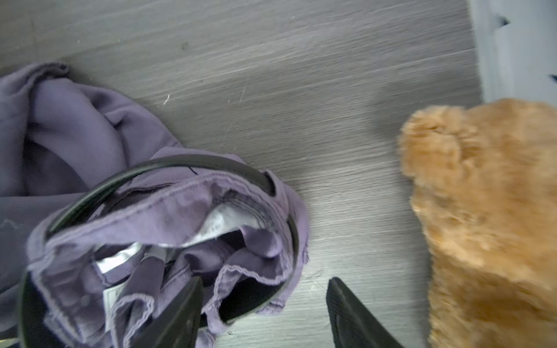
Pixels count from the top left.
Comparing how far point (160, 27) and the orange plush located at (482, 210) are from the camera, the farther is point (160, 27).
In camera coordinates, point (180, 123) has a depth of 22.8 centimeters.
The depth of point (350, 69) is 20.4 centimeters.
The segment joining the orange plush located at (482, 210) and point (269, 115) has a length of 18.4 centimeters.
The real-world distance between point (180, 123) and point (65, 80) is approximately 13.1 centimeters.
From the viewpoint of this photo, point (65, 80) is 21.7 centimeters away.
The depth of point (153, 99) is 23.2 centimeters.
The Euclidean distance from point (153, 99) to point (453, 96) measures 32.3 centimeters.
